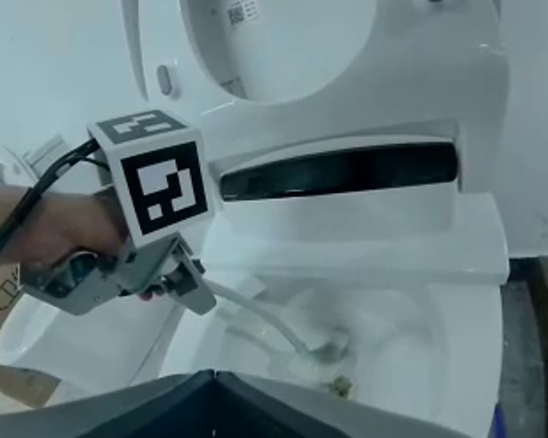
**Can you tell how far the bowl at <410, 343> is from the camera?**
343 millimeters

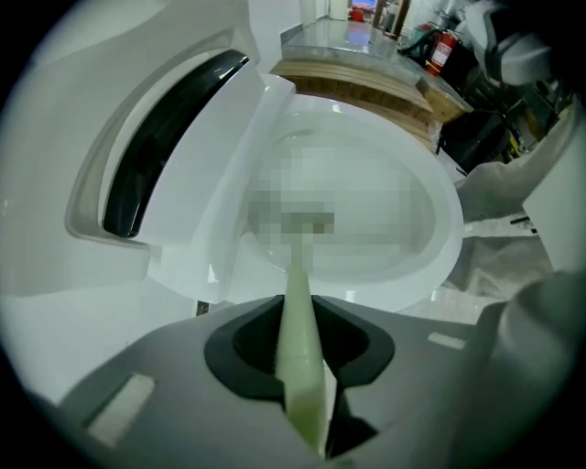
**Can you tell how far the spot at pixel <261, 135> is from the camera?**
167 millimeters

